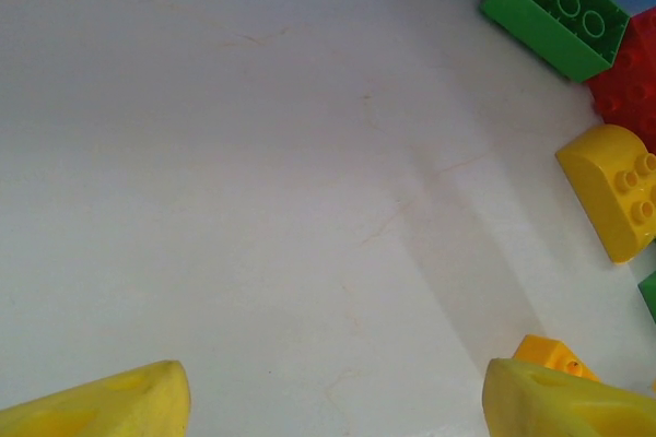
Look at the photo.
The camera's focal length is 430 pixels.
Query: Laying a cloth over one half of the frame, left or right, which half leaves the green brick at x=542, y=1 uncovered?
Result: left
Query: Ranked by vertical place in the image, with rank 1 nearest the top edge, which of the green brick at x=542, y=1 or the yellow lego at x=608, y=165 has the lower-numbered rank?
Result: the green brick
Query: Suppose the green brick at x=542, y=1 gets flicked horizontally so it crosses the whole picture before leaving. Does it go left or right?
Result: left
